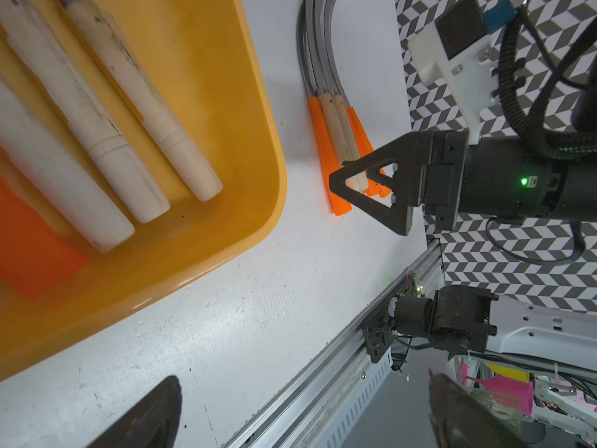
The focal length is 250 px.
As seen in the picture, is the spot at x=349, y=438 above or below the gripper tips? below
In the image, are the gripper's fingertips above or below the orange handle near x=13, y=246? below
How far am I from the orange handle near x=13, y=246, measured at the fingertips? roughly 151 mm
